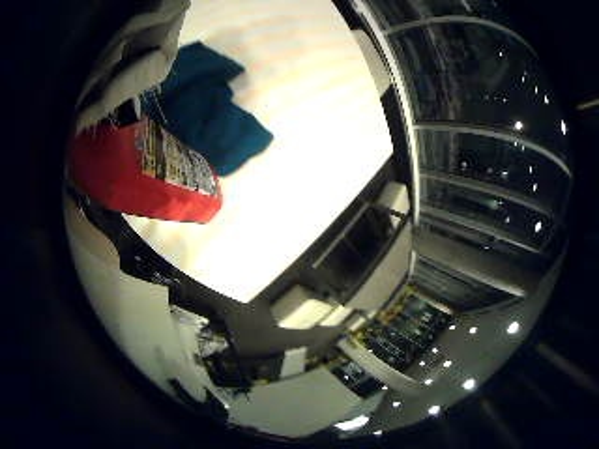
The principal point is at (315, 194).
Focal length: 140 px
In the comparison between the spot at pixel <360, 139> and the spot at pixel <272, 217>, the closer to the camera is the spot at pixel <272, 217>.
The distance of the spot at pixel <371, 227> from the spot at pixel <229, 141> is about 2.14 meters.
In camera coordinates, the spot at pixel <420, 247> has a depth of 2.49 meters.
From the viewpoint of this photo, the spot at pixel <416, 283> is 4.27 meters away.
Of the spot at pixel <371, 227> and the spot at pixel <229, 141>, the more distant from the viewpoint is the spot at pixel <371, 227>.
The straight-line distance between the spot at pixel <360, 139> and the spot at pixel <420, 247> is 3.25 meters.
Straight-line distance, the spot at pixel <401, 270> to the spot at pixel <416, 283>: 4.84 meters.
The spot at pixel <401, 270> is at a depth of 1.60 meters.
